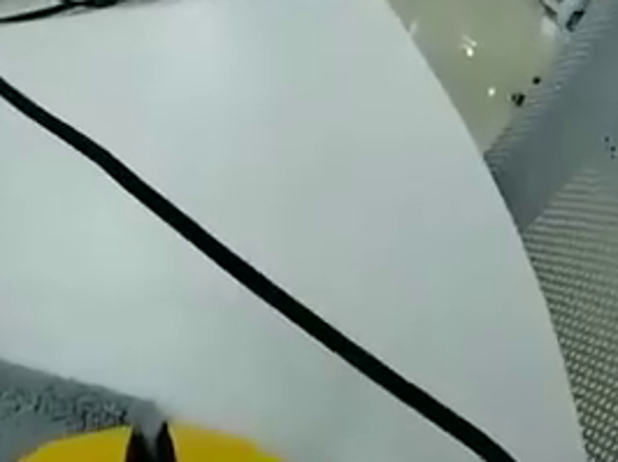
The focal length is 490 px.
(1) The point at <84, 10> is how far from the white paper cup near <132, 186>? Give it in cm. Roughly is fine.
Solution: Not in view.
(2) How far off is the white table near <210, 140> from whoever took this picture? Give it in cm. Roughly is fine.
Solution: Around 24 cm.
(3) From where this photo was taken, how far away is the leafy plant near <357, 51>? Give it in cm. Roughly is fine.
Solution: Not visible.
